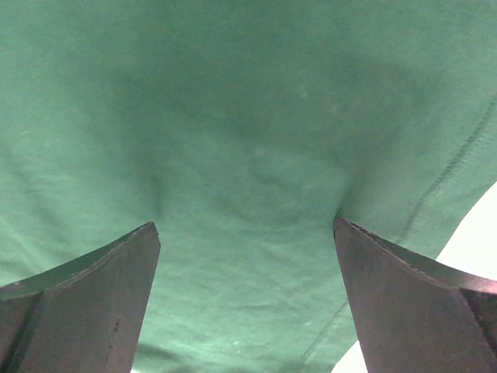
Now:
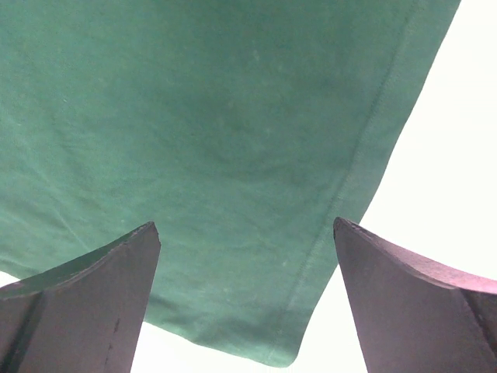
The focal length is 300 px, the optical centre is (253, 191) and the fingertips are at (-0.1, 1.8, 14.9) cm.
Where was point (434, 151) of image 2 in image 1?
out of view
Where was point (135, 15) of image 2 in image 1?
[127, 17]
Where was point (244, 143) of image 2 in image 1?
[273, 199]
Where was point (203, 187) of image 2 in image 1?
[216, 244]
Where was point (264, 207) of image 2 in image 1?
[291, 268]
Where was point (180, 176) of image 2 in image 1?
[188, 231]
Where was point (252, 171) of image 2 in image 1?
[281, 230]
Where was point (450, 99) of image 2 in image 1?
out of view
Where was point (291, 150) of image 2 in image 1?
[334, 210]
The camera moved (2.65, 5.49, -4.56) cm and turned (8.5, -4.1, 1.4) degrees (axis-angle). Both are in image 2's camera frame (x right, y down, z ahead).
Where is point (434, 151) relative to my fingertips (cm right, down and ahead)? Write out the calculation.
Match in image 1: out of view, so can't triangulate
Estimated depth ≈ 17.8 cm
Right of the camera = (x - centre x) · depth / focal length = (434 - 253) · 17.8 / 300 = 10.7 cm
Down from the camera = (y - centre y) · depth / focal length = (151 - 191) · 17.8 / 300 = -2.4 cm
Offset = (right, down, depth) - fingertips = (10.7, -2.4, 17.8) - (-0.1, 1.8, 14.9) = (10.8, -4.2, 2.9) cm
Between the fingers? no
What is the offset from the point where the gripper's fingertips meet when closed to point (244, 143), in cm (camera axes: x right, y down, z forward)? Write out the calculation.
Match in image 1: (273, 199)
Lens distortion: small
Without the rotation = (273, 199) rotated by (-8.5, 4.1, -1.4) degrees = (296, 244)
Parallax in y = 244 - 143 = 101 px
Pixels from centre = 244 - 191 = 53 px
Depth = (focal length · move down - pixels from centre · move ahead) / parallax = (300 · 5.49 - 53 · (-4.56)) / 101 = (1647 - (-241.68)) / 101 = 1888.68 / 101 = 18.7 cm
Right of the camera = (x - centre x) · depth / focal length = (244 - 253) · 18.7 / 300 = -0.6 cm
Down from the camera = (y - centre y) · depth / focal length = (143 - 191) · 18.7 / 300 = -3.0 cm
Offset = (right, down, depth) - fingertips = (-0.6, -3.0, 18.7) - (-0.1, 1.8, 14.9) = (-0.5, -4.8, 3.8) cm
Between the fingers? no
